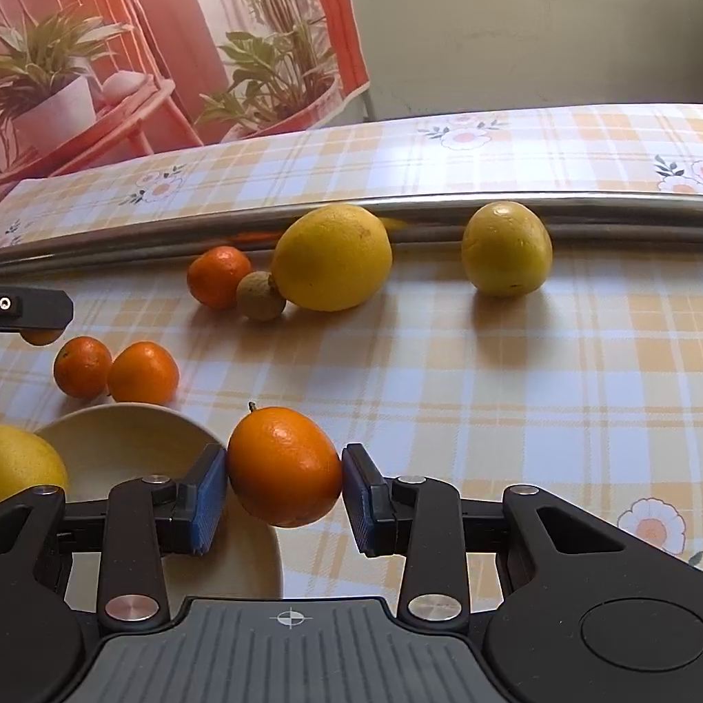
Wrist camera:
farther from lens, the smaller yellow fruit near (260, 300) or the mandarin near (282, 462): smaller yellow fruit
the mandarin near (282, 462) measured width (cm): 3.3
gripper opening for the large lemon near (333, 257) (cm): 6.2
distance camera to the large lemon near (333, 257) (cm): 24.9
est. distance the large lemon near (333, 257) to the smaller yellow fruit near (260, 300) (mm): 53
